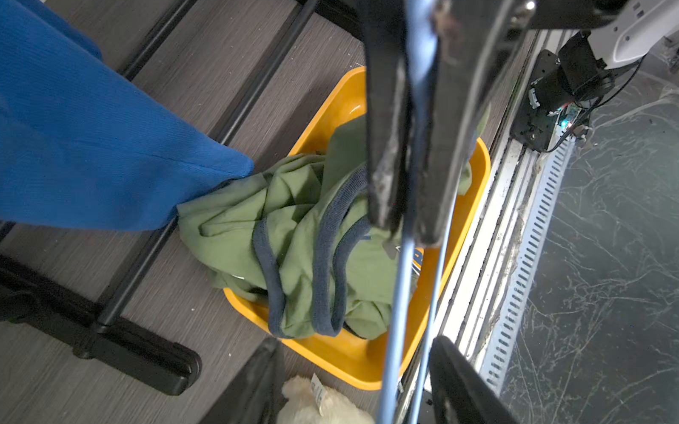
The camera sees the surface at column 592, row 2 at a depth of eight centimetres.
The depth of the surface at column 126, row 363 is thirty-three centimetres.
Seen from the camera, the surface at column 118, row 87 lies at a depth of fifteen centimetres.
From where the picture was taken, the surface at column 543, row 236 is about forty-six centimetres away.
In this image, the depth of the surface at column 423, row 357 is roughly thirty-four centimetres.
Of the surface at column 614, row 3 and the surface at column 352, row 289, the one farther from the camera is the surface at column 352, row 289.
